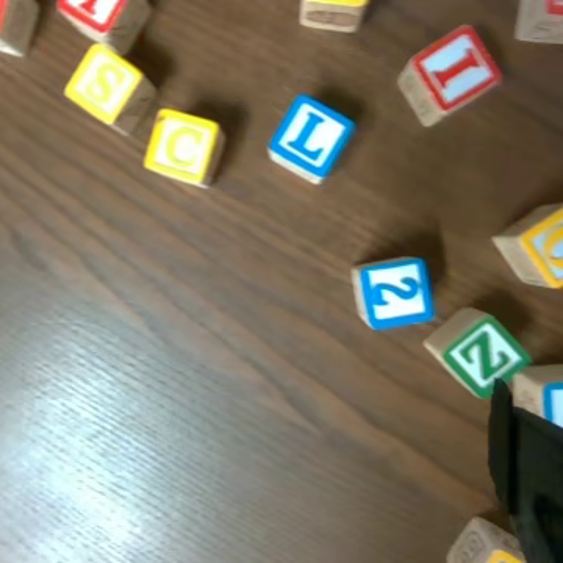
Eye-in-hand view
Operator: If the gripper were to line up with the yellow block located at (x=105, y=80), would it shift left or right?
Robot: Left
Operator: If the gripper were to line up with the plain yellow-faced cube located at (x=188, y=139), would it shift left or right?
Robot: Left
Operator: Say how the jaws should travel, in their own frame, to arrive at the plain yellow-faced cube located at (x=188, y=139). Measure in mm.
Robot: Left by 15 millimeters, up by 31 millimeters, forward by 179 millimeters
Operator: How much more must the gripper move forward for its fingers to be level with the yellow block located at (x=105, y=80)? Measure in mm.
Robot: Roughly 195 millimeters
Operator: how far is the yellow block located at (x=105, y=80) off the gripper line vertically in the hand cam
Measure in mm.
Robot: Up by 57 millimeters
